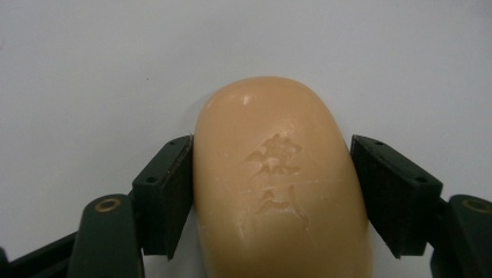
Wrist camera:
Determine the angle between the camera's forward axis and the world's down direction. About 21 degrees.
